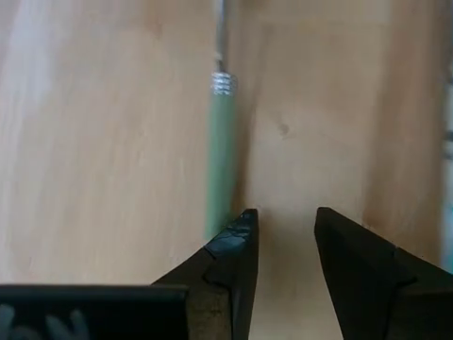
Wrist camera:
the green handle distance (gripper tips) (metres) = 0.03
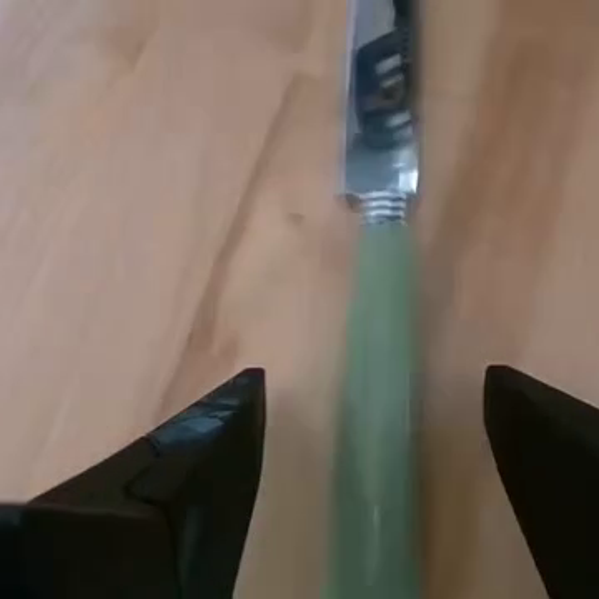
the silver blade distance (gripper tips) (metres) = 0.07
